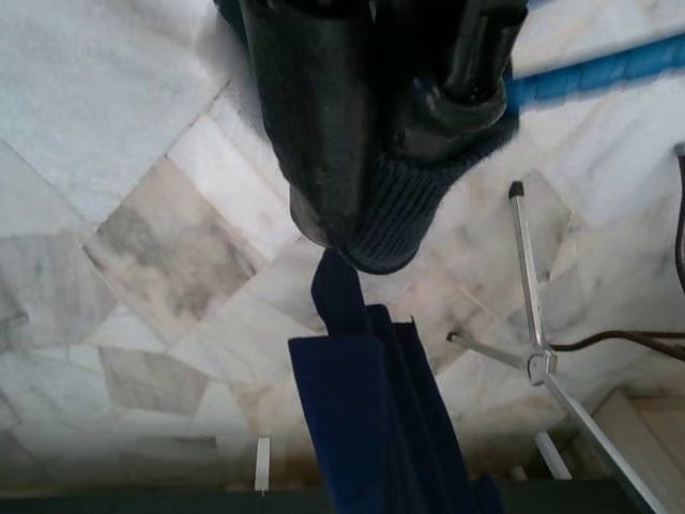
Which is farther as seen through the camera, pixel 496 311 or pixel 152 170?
pixel 496 311

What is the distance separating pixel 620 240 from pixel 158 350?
1.163 metres

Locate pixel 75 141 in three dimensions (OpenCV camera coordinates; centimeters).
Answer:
(-47.6, -21.6, 76.1)

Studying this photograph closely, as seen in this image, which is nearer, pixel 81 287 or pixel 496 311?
pixel 81 287

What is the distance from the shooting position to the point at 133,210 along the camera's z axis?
2.786ft

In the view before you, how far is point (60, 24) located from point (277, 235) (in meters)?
0.498

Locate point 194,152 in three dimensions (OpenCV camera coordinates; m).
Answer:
(-0.275, -0.204, 0.793)

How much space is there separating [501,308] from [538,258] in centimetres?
16.8

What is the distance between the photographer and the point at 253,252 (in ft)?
3.066

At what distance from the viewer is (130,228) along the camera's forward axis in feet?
2.863

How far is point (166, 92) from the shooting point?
0.728 m

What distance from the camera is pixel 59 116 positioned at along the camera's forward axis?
2.405 ft

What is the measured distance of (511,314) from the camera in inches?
44.45

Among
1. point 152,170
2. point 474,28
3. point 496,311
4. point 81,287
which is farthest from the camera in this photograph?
point 496,311

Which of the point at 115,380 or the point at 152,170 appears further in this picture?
the point at 115,380

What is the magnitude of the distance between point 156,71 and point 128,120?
103 millimetres

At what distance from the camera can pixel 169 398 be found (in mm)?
1201

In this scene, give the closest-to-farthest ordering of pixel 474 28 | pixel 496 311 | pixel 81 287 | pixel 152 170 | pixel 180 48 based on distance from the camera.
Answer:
pixel 474 28 < pixel 180 48 < pixel 152 170 < pixel 81 287 < pixel 496 311

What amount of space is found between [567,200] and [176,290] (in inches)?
35.25

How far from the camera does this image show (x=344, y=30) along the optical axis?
0.239 feet

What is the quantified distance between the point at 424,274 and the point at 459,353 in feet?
1.069

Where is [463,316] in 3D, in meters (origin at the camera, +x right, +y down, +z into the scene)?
(0.313, 0.138, 1.114)

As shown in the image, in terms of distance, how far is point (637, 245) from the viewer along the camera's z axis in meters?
1.039
